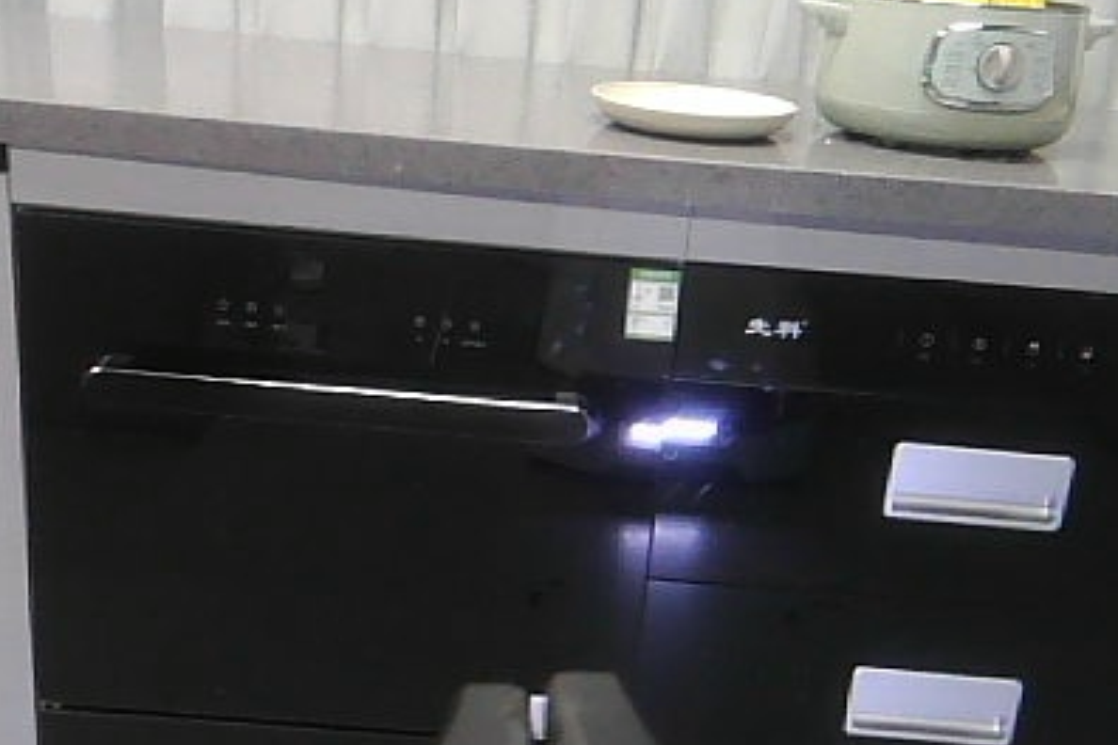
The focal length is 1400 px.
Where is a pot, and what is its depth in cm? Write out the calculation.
Pixel: (918, 71)
Endpoints: (824, 62), (1077, 81)
Apparent size = sqrt((1077 - 824)^2 + (81 - 62)^2) = 254 px
True size ≈ 22.7 cm
Distance = focal length * true size / apparent size = 1400 * 22.7 / 254 = 125.1 cm
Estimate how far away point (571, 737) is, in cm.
10.5
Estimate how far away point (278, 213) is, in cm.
121.0
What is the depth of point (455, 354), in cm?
125.7
